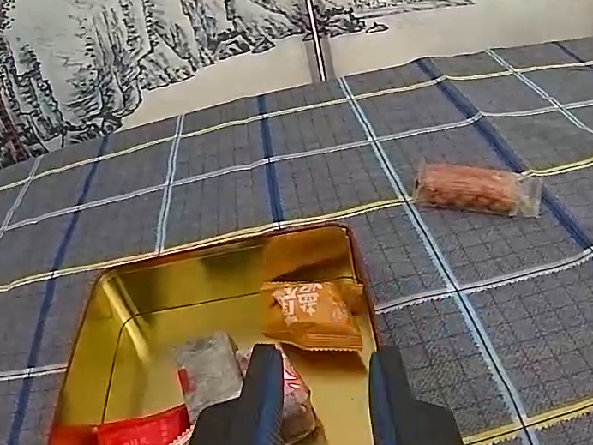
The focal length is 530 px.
The real width of the orange snack pack seen at (308, 316) is roughly 40 mm.
The distance between the lens and the orange snack pack seen at (308, 316) is 304 mm.
